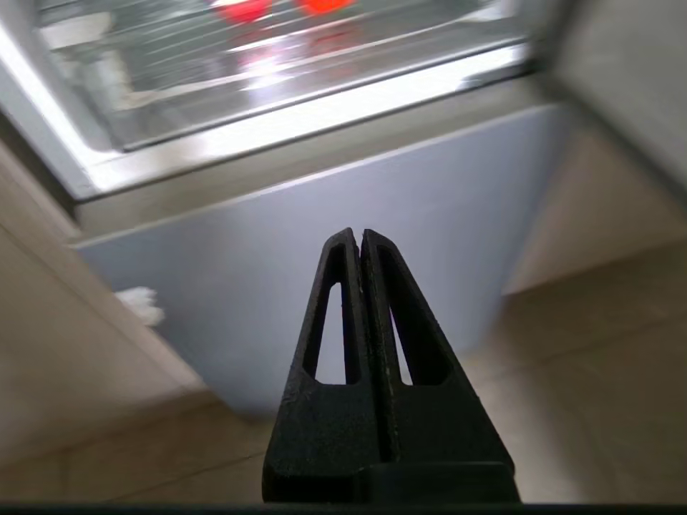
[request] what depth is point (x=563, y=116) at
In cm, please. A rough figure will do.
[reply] 53 cm
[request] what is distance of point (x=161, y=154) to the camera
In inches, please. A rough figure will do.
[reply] 19 in
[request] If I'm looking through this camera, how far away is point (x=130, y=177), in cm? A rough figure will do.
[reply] 49 cm
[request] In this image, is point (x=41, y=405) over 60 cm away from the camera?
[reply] yes
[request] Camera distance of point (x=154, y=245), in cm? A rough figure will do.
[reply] 49 cm
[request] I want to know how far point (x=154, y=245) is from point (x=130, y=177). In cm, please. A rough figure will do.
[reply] 8 cm
